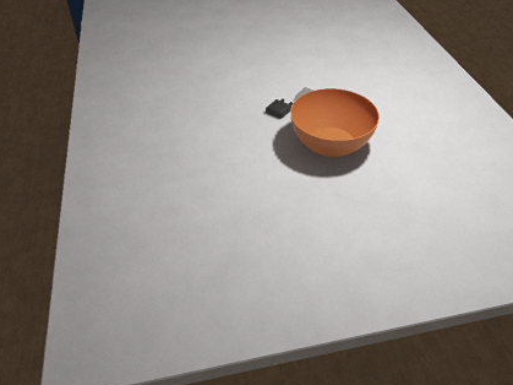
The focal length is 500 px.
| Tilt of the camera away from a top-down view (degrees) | 45 deg |
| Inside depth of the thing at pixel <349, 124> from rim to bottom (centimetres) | 7.0 centimeters |
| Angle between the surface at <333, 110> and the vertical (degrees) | 33 deg |
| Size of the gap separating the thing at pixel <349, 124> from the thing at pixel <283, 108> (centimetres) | 5.4 centimeters |
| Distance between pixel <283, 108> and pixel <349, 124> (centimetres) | 14.5 centimeters |
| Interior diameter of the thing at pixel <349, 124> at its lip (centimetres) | 16.6 centimeters |
